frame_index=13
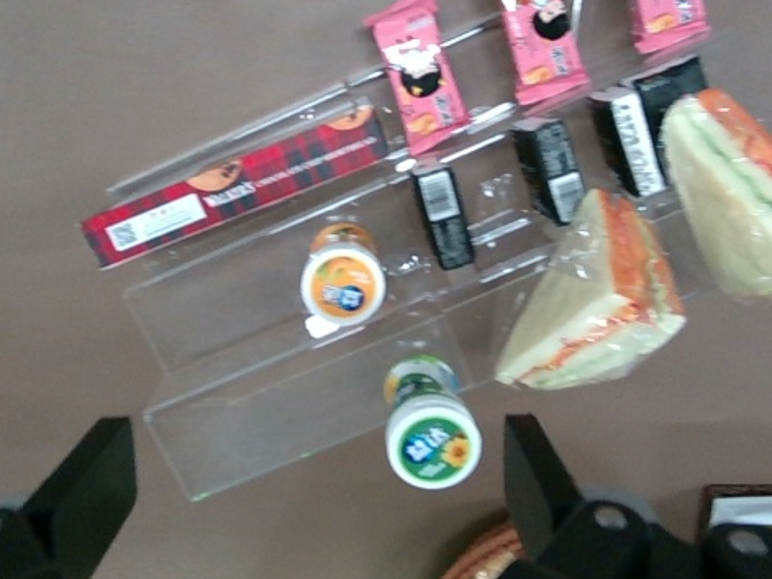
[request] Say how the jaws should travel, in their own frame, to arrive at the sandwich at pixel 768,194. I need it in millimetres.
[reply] right: 246 mm; up: 31 mm; forward: 222 mm
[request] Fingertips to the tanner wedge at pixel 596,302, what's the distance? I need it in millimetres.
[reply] 236 mm
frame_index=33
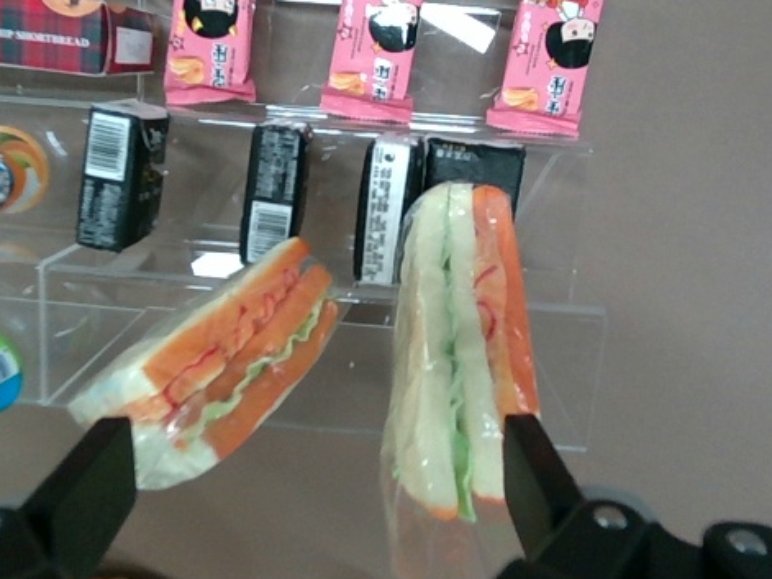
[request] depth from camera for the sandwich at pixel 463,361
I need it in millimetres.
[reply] 248 mm
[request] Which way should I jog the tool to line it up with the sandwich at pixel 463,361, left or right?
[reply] right
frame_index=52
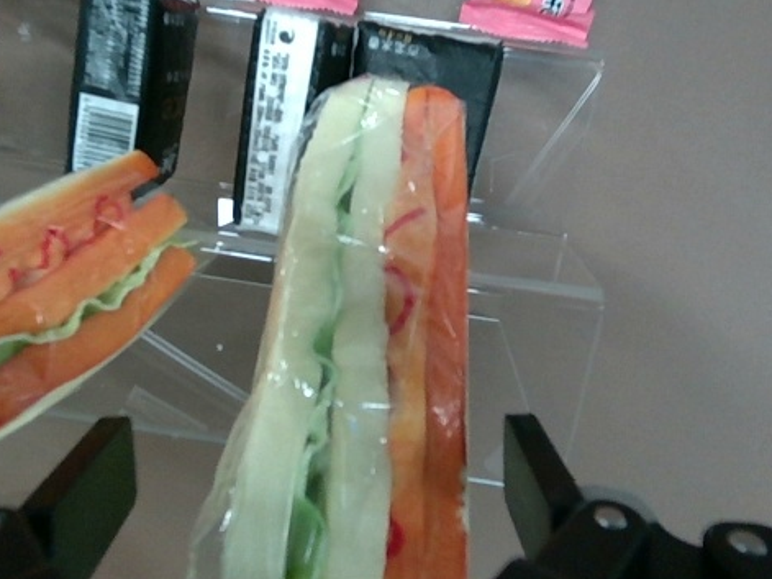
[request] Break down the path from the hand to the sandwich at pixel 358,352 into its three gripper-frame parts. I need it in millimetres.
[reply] right: 8 mm; up: 21 mm; back: 8 mm
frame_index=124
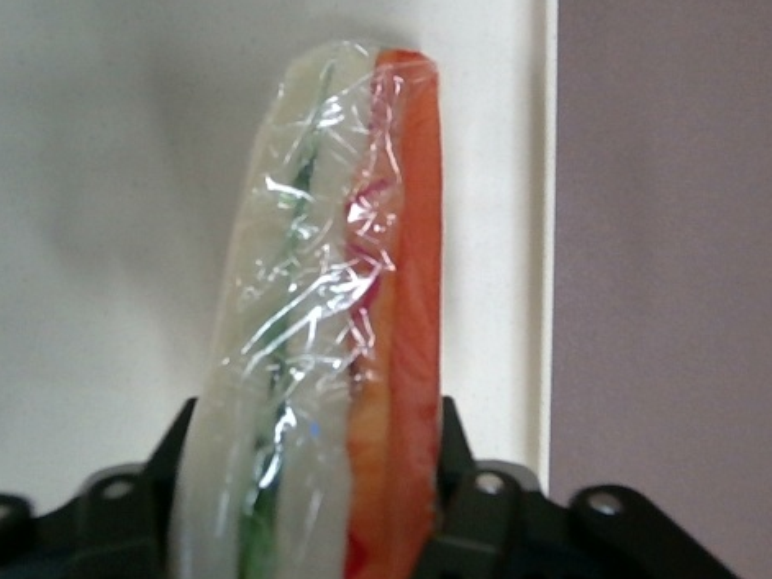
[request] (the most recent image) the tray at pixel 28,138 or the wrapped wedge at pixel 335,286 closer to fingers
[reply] the wrapped wedge
